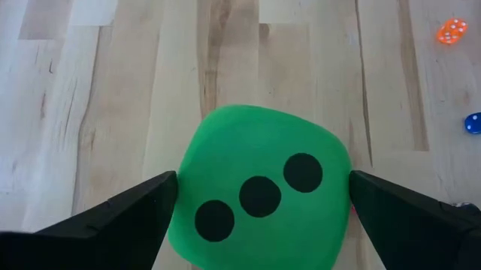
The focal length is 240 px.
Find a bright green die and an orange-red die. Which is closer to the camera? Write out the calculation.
Bright green die: pixel (259, 218), depth ≈ 10.1 cm
Orange-red die: pixel (452, 31), depth ≈ 19.3 cm
Comparison: 10.1 < 19.3
Closer to the camera: bright green die
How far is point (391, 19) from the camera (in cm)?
20.8
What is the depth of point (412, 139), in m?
0.184
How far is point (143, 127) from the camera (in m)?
0.195
